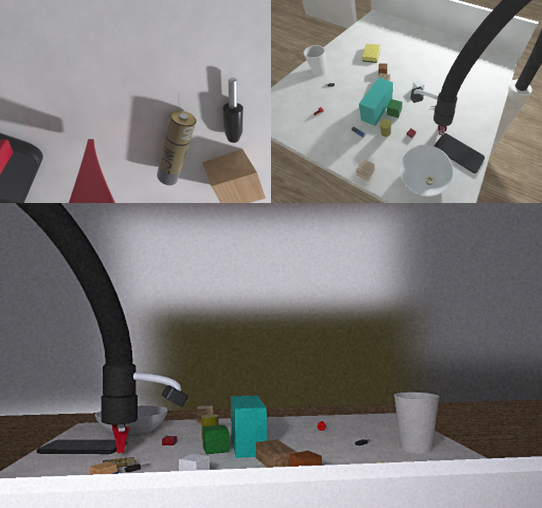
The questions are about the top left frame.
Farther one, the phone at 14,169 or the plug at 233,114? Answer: The phone
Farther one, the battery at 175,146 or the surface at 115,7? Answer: The battery at 175,146
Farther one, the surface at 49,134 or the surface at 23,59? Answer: The surface at 49,134
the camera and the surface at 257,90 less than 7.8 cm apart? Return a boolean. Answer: False
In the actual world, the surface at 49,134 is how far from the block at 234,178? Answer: 11.5 cm
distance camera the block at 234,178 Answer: 12.4 cm
